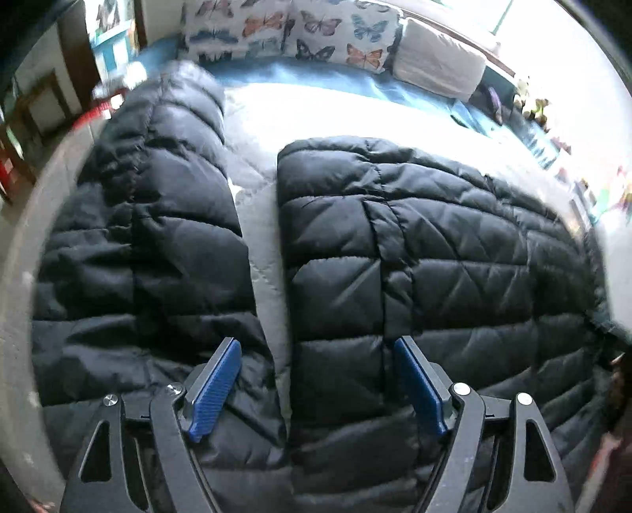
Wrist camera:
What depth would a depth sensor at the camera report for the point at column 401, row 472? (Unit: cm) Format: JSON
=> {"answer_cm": 9.4}
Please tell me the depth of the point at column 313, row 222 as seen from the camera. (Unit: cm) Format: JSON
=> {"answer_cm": 14.0}
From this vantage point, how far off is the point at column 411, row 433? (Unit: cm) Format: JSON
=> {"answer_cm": 10.2}
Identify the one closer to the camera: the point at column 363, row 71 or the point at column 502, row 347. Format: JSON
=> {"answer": "point at column 502, row 347"}
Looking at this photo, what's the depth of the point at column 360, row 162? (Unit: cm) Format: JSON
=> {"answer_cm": 16.1}
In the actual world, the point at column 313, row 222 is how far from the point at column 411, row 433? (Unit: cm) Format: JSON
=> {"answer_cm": 13.2}
